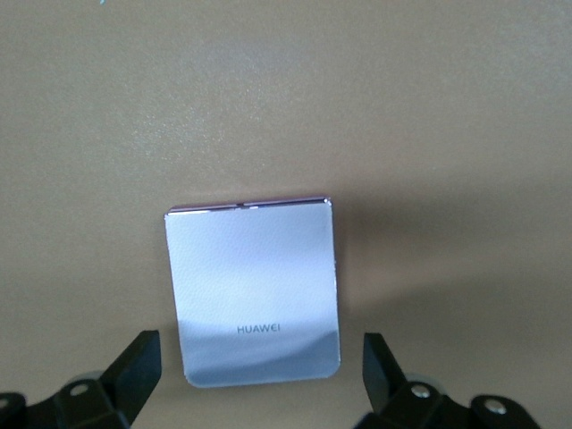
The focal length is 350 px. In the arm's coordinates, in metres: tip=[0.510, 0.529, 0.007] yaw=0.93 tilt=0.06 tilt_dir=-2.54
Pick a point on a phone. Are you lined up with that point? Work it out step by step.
Phone: at (254, 291)
Going straight down, the gripper lands at: (265, 341)
Error right in the image ≈ -0.004 m
Error up in the image ≈ 0.027 m
Image right, in the arm's axes = (cos(yaw), sin(yaw)) = (cos(0.93), sin(0.93)) = (0.598, 0.802)
Image up, in the arm's axes = (-sin(yaw), cos(yaw)) = (-0.802, 0.598)
Move = error right · image right + error up · image up = -0.004 · (0.598, 0.802) + 0.027 · (-0.802, 0.598) = (-0.024, 0.013) m
New position = tip + move = (0.510, 0.529) + (-0.024, 0.013) = (0.486, 0.542) m
Distance to move = √((-0.024)² + 0.013²) = 0.027 m
Lined up (within 0.02 m)? 0.027 ≥ 0.02, so no
